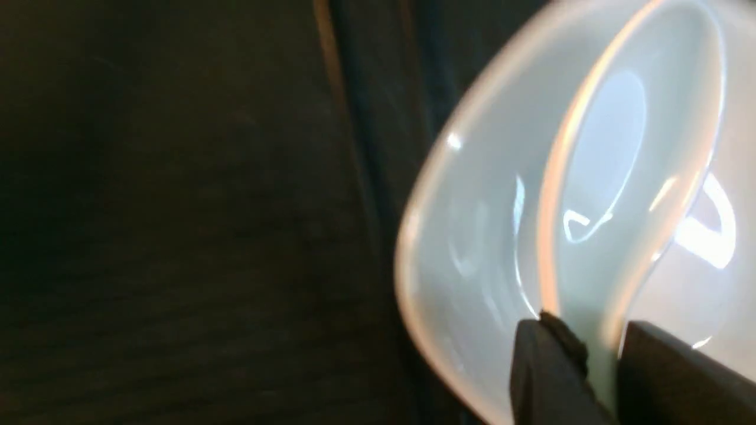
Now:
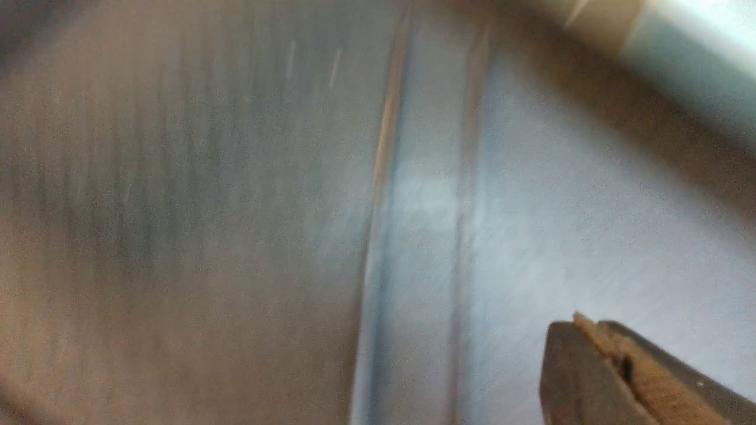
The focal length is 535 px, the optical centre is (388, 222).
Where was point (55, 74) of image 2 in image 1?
out of view
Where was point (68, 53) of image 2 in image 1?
out of view
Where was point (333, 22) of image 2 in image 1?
out of view
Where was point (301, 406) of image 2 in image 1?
out of view
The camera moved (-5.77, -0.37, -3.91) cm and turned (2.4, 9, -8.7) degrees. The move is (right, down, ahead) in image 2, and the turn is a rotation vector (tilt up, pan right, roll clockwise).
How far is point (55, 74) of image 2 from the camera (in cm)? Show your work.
Same point in image 1: out of view, so can't triangulate
Estimated depth ≈ 25.3 cm
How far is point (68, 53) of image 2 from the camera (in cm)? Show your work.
Same point in image 1: out of view, so can't triangulate
Estimated depth ≈ 25.5 cm
